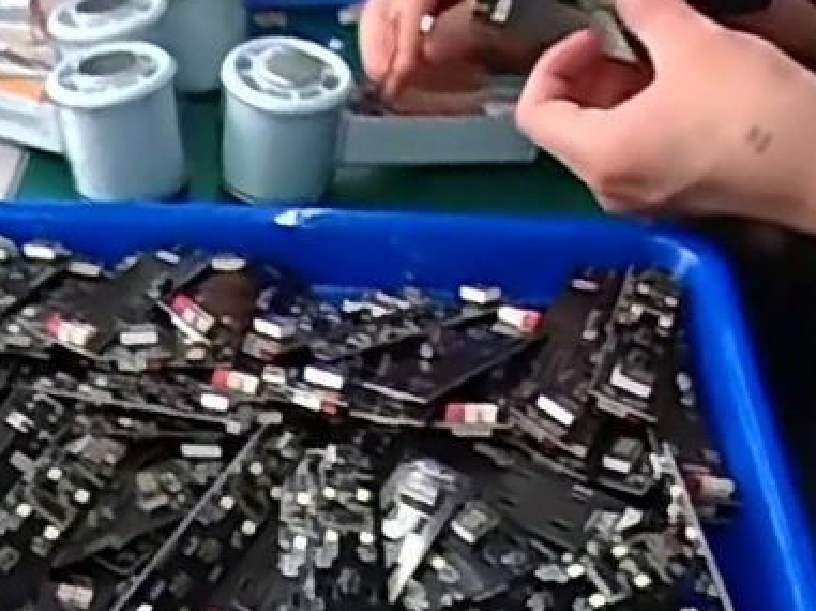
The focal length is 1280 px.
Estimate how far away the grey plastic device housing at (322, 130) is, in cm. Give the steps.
Edges: (221, 151), (538, 151)
True size ≈ 14.7 cm
Size in the image = 538 - 221 = 317 px
Depth = focal length · true size / size in the image = 1280 · 14.7 / 317 = 59.4 cm
